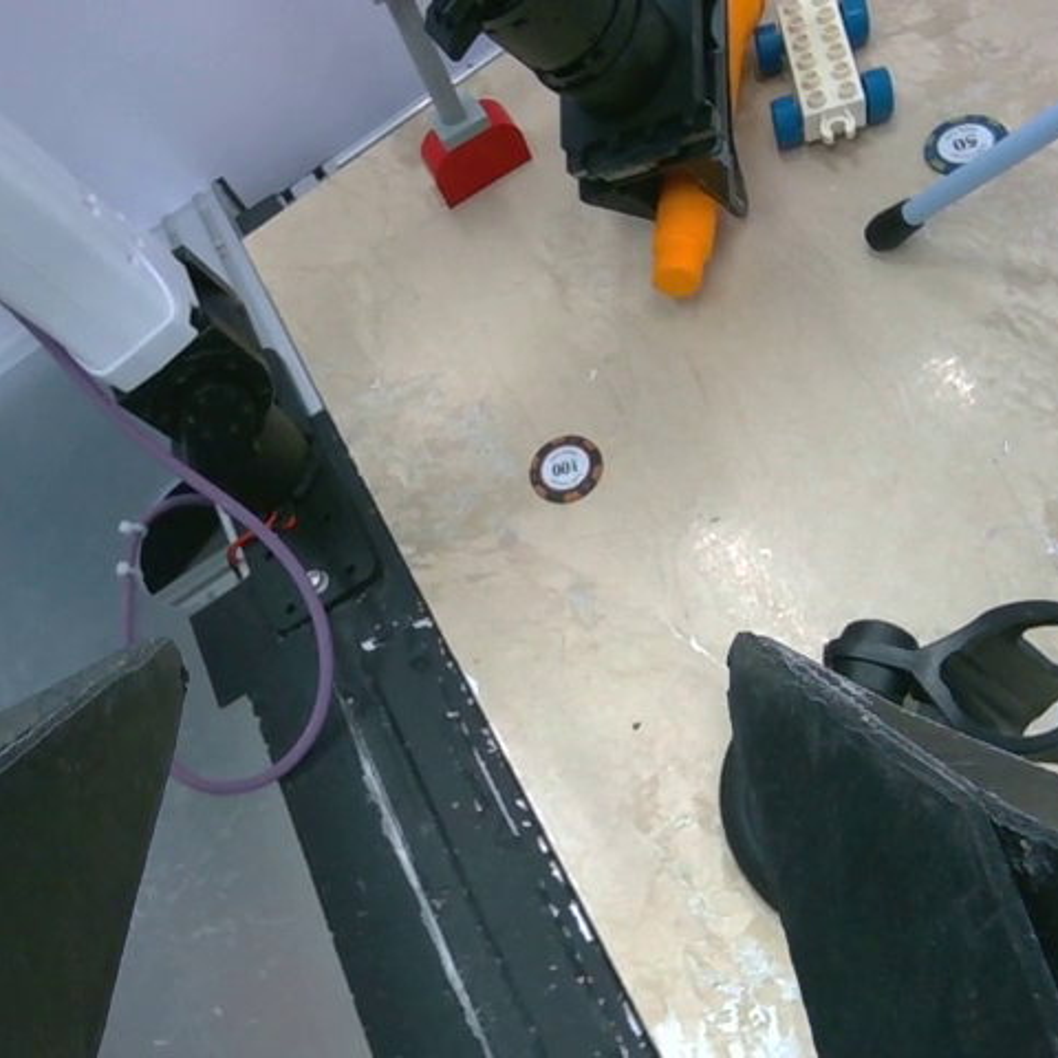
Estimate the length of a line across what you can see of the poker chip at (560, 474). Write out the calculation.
Actual size ≈ 3.9 cm
Edges: (540, 495), (591, 444)
Size in pixels = √((591 − 540)² + (495 − 444)²) = 72 px
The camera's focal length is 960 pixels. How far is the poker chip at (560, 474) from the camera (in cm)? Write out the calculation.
Depth = focal length × actual size ÷ size in pixels = 960 × 3.9 ÷ 72 = 52.0 cm
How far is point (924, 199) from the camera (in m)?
0.46
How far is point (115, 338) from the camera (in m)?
0.43
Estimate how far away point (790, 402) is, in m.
0.48
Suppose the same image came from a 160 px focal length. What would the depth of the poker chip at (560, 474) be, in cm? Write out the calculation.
Depth = focal length × actual size ÷ size in pixels = 160 × 3.9 ÷ 72 = 8.7 cm
